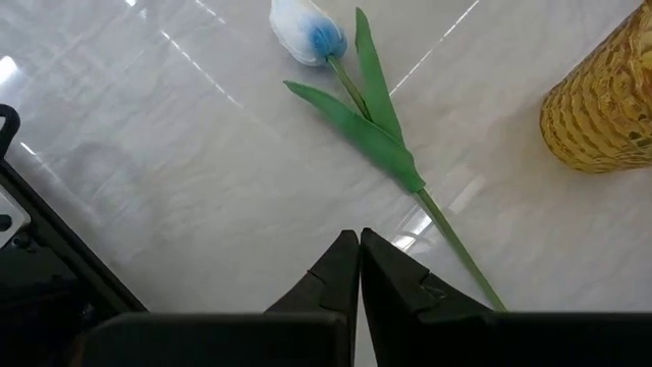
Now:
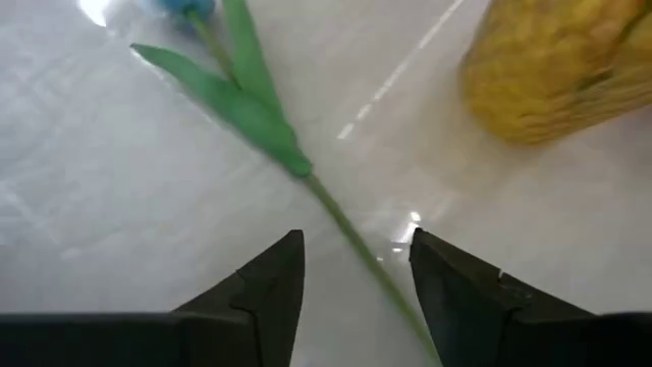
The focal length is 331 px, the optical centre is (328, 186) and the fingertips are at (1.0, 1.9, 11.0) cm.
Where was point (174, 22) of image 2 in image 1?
[317, 65]
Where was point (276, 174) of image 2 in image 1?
[394, 188]
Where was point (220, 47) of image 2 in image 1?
[353, 87]
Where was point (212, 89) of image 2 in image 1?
[348, 121]
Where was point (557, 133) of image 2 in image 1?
[618, 168]
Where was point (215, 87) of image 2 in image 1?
[351, 120]
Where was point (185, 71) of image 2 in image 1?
[328, 106]
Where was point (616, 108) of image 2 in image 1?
out of view
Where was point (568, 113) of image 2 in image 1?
[629, 159]
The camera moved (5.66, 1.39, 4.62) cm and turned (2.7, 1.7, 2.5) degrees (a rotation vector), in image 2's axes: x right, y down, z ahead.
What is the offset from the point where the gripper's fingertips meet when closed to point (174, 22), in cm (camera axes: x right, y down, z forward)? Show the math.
Match in image 1: (317, 65)
Lens distortion: small
Without the rotation = (317, 65) rotated by (-2.7, -1.7, -2.5) degrees = (303, 83)
Disparity in x = 303 - 174 = 129 px
Pixels from centre = 303 - 328 = -25 px
Depth = (focal length * move right - pixels from centre * move ahead) / disparity = (331 * 5.66 - (-25) * 4.62) / 129 = (1873.46 - (-115.5)) / 129 = 1988.96 / 129 = 15.4 cm
Right of the camera ~ -7.3 cm
Down from the camera ~ -7.7 cm
Offset = (right, down, depth) - fingertips = (-7.3, -7.7, 15.4) - (1.0, 1.9, 11.0) = (-8.3, -9.6, 4.4) cm
Would the fingertips close on that exact spot? no
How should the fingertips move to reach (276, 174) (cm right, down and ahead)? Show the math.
Match in image 1: (394, 188)
Lens distortion: small
Without the rotation = (394, 188) rotated by (-2.7, -1.7, -2.5) degrees = (384, 201)
Disparity in x = 384 - 276 = 108 px
Pixels from centre = 384 - 328 = 56 px
Depth = (focal length * move right - pixels from centre * move ahead) / disparity = (331 * 5.66 - 56 * 4.62) / 108 = (1873.46 - 258.72) / 108 = 1614.74 / 108 = 15.0 cm
Right of the camera = (x - centre x) * depth / focal length = (276 - 328) * 15.0 / 331 = -2.4 cm
Down from the camera = (y - centre y) * depth / focal length = (174 - 186) * 15.0 / 331 = -0.5 cm
Offset = (right, down, depth) - fingertips = (-2.4, -0.5, 15.0) - (1.0, 1.9, 11.0) = (-3.4, -2.4, 4.0) cm
Would the fingertips close on that exact spot? no
